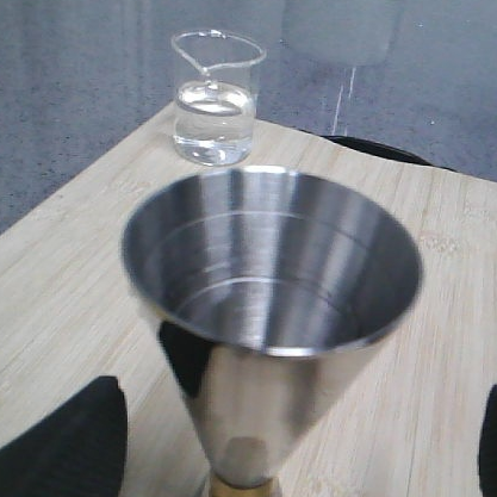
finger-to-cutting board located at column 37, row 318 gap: 15 cm
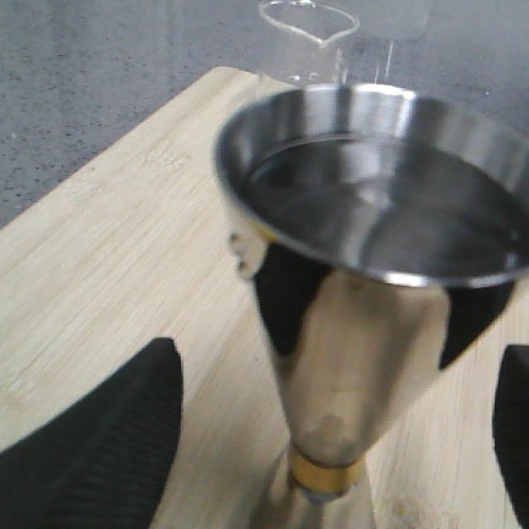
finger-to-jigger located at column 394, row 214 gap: 4 cm
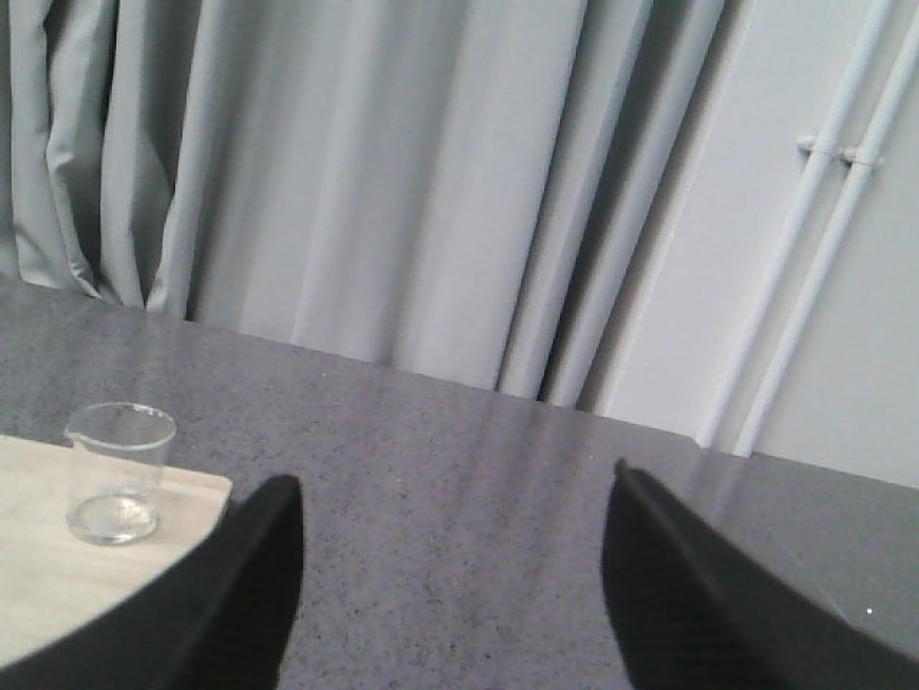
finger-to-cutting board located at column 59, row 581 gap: 31 cm
